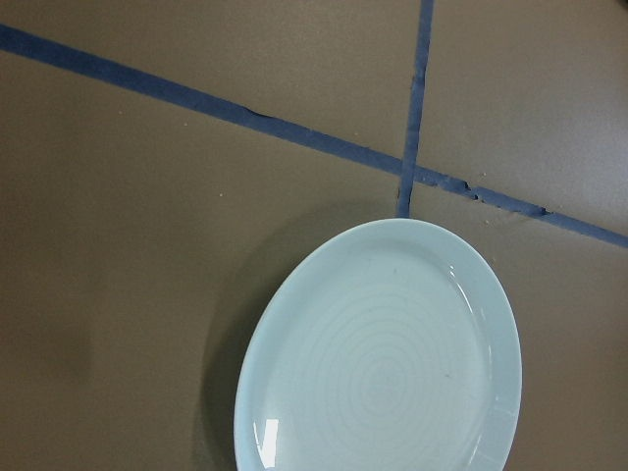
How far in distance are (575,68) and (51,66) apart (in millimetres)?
361

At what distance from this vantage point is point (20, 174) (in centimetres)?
17.7

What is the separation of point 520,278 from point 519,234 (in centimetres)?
3.1

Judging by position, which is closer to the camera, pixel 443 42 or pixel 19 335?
pixel 19 335

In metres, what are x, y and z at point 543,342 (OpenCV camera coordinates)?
(0.165, 0.075, 0.328)

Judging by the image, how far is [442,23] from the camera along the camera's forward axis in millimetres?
288

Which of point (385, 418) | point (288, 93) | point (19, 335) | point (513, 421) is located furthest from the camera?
point (513, 421)

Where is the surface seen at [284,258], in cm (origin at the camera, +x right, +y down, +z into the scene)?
(-1.5, 1.0, 23.1)

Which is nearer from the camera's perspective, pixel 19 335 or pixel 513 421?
pixel 19 335

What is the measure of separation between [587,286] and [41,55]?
0.38 metres

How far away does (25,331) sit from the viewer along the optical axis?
17.6 cm

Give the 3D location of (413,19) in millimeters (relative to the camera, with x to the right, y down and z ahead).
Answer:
(60, -133, 277)

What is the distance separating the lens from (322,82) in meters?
0.24

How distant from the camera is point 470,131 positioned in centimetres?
29.8

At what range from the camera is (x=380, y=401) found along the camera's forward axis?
0.25 meters

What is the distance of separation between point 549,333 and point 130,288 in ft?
0.95

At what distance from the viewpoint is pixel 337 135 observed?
248mm

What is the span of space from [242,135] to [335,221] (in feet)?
0.22

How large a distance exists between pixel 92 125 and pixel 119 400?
116 millimetres

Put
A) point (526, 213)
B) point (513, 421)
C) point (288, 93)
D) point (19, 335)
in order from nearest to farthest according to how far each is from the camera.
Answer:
point (19, 335)
point (288, 93)
point (513, 421)
point (526, 213)

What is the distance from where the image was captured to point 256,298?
0.22 meters

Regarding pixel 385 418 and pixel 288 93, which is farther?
pixel 385 418

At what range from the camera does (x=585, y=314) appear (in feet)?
1.16
